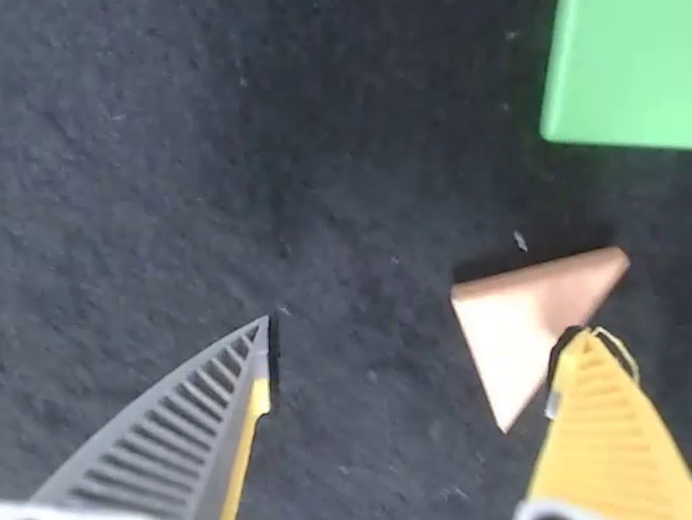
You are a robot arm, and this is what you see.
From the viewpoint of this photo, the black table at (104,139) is 5.1 inches away.
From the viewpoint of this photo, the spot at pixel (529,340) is 5.1 inches away.
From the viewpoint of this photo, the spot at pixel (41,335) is 5.9 inches away.
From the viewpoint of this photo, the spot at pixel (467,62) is 4.6 inches away.
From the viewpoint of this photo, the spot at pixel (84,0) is 4.6 inches away.
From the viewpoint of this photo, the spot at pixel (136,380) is 5.9 inches away.
